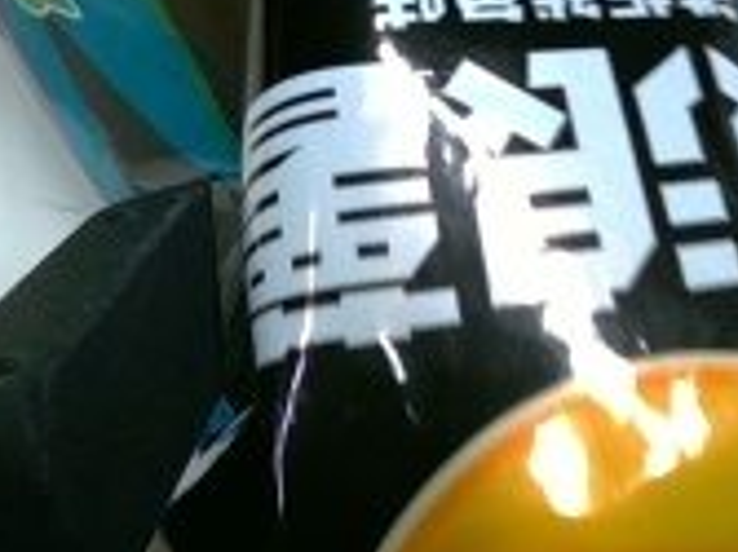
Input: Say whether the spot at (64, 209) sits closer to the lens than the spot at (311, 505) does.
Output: No
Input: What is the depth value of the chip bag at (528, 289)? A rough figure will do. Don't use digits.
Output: Seven centimetres
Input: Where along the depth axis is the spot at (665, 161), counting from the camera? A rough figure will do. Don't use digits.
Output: Eight centimetres
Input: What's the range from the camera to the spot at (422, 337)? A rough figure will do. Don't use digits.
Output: Seven centimetres
